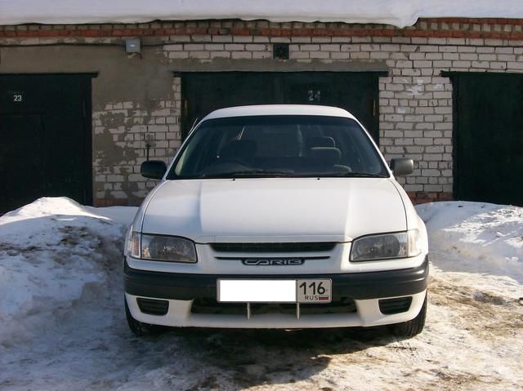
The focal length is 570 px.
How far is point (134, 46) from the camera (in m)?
8.35
